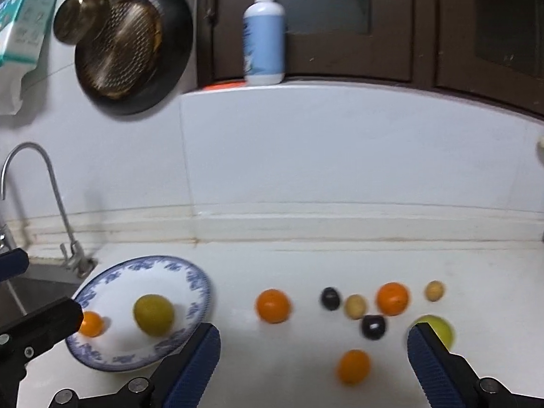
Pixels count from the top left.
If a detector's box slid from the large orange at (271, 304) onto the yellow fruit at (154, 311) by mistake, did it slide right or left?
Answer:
Left.
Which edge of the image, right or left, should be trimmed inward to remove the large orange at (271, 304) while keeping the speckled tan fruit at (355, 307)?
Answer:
Left.
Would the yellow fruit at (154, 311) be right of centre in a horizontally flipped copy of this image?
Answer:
Yes.
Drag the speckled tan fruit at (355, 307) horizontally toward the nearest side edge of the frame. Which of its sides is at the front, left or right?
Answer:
Right.
